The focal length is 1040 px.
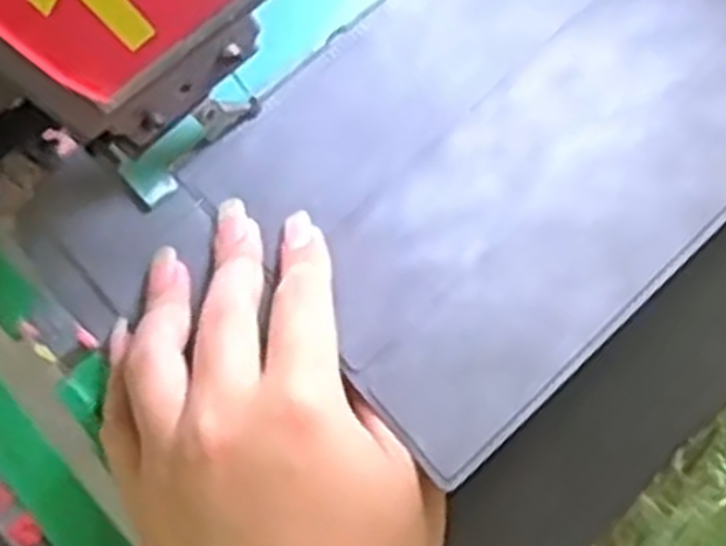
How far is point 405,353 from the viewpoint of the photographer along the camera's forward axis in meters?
0.372

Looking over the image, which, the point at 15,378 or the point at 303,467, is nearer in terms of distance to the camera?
the point at 303,467

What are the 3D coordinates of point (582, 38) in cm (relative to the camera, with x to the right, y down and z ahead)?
(8.9, -9.5, 41.1)

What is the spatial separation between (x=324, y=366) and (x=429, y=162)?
9.5 cm

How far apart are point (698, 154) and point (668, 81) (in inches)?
1.54

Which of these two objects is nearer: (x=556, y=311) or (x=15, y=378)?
(x=556, y=311)

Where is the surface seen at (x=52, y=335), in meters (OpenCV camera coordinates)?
(-0.115, 0.021, 0.432)

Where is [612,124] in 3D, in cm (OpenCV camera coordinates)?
(9.3, -5.5, 38.1)

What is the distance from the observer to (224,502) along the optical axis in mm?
340

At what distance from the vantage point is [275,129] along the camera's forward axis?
1.425 feet

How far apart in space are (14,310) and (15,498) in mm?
70

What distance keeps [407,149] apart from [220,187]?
0.076 meters

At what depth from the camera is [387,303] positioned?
0.385 meters

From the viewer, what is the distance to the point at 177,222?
0.431 metres

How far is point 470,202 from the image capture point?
394 mm

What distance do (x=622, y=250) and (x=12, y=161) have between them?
0.630 ft

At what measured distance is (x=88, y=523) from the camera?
413 millimetres

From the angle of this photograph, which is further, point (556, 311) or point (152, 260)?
point (152, 260)

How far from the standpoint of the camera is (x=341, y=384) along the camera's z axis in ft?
1.190

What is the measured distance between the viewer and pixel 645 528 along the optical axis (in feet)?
1.223

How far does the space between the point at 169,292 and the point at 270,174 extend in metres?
0.059
